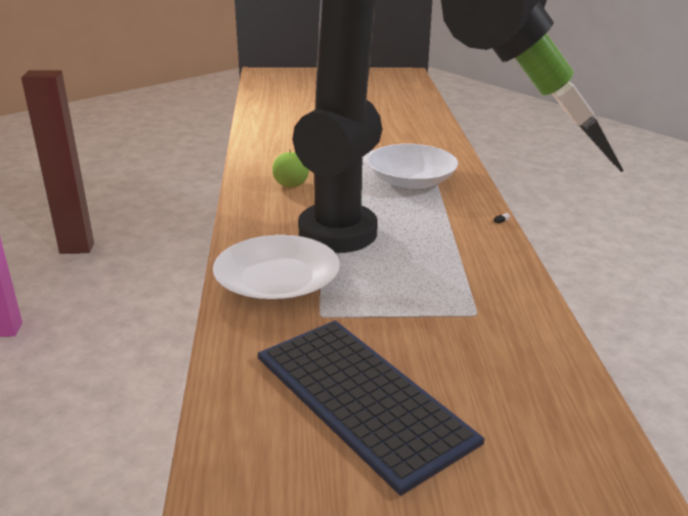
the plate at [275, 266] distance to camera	47 inches.
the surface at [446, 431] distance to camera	34 inches.
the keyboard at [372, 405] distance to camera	35 inches.
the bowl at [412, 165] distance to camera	62 inches.
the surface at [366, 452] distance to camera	33 inches.
